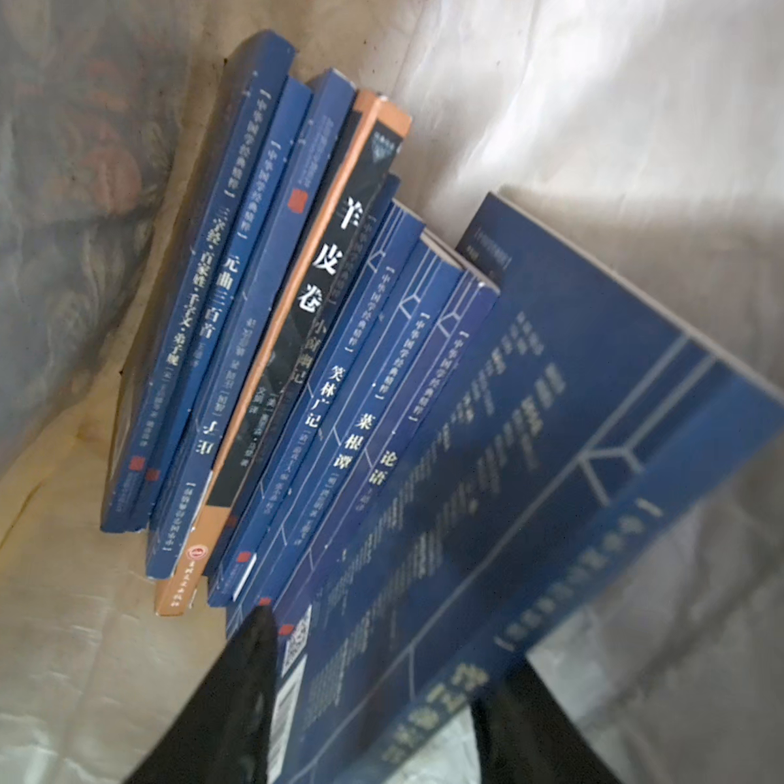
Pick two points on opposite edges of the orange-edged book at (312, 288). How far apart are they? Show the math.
Actual size ~ 18.8 cm
Opposite edges: (180, 614), (389, 101)
Size in the image = sqrt((389 - 180)**2 + (614 - 101)**2) = 554 px
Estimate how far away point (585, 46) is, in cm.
11.8
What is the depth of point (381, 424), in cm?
13.0
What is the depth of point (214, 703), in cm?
6.9
